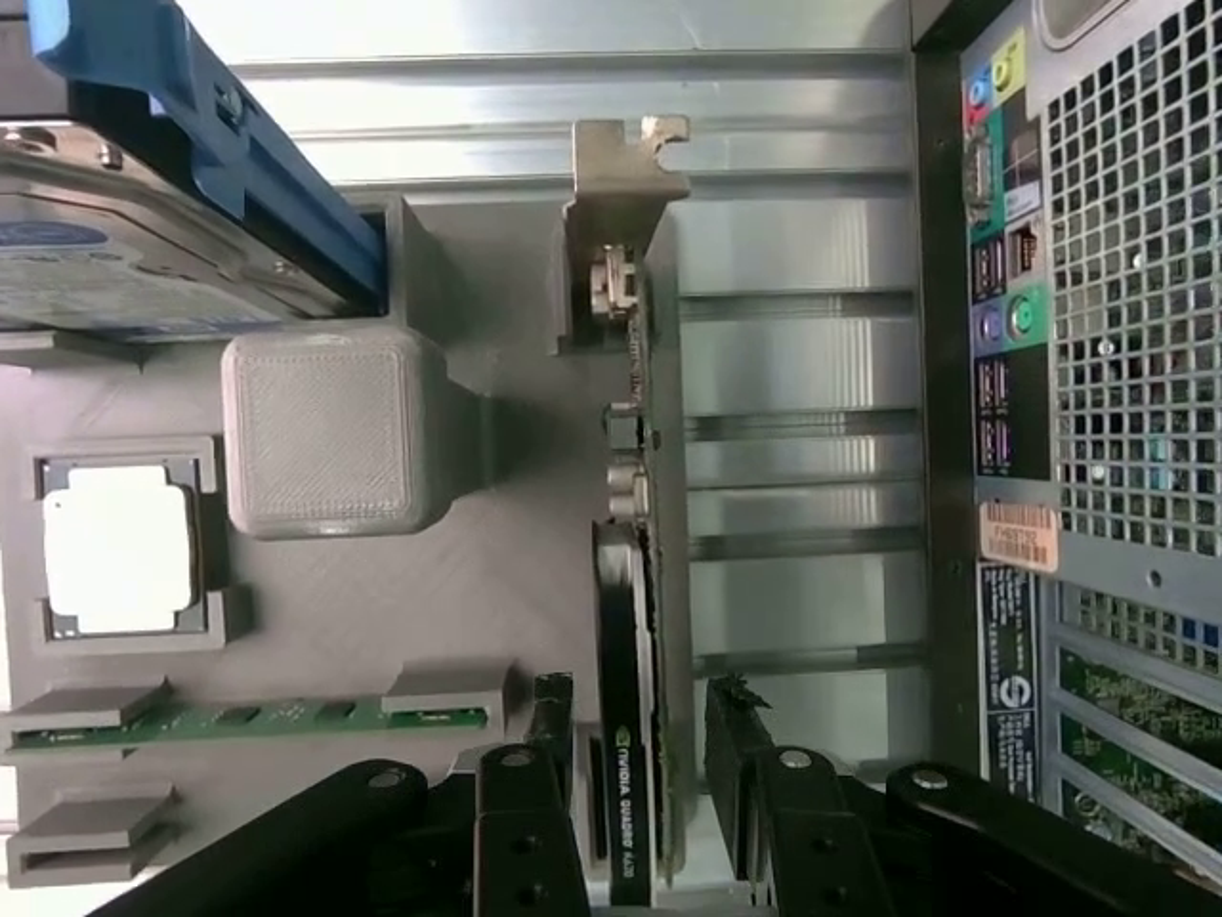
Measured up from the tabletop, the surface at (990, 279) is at 3 cm.
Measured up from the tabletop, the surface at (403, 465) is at 14 cm.
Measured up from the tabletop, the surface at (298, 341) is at 14 cm.
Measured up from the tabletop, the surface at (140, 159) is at 14 cm.
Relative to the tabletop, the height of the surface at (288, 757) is 0 cm.
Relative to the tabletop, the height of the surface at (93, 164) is 14 cm.
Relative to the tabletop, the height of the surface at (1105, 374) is 8 cm.
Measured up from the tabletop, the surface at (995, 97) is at 4 cm.
